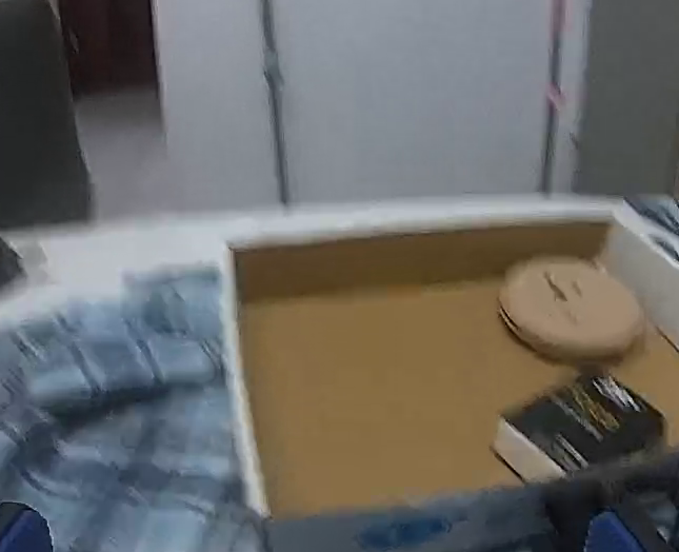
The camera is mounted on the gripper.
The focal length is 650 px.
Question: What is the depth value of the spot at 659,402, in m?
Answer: Around 0.287 m.

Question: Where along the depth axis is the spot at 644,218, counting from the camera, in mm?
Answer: Around 499 mm.

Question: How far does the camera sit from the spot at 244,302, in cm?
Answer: Around 35.4 cm.

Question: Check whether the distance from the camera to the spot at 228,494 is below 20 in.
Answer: Yes.

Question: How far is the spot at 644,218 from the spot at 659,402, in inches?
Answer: Around 10.1 in.

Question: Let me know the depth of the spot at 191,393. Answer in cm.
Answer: Around 30.2 cm.

